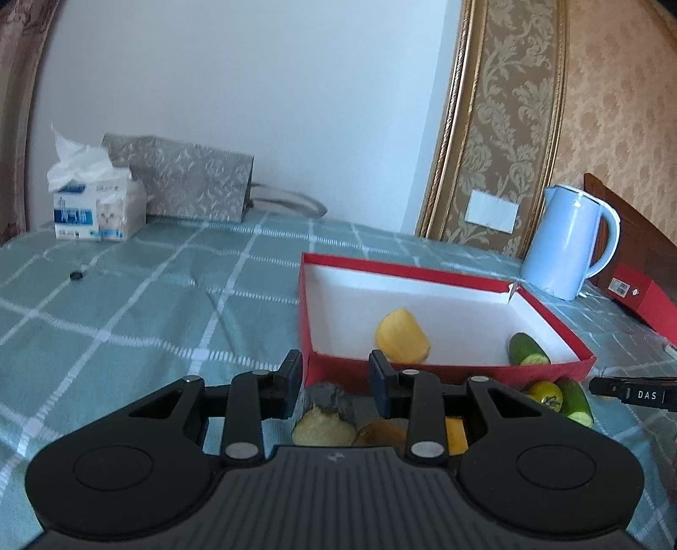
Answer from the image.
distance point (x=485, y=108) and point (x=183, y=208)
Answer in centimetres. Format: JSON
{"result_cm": 75.6}
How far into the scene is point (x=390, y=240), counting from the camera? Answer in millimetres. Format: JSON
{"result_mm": 630}
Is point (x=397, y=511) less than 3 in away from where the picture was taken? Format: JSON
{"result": true}
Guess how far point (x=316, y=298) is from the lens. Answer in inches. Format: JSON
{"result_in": 13.0}
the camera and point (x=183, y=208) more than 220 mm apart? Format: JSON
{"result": true}
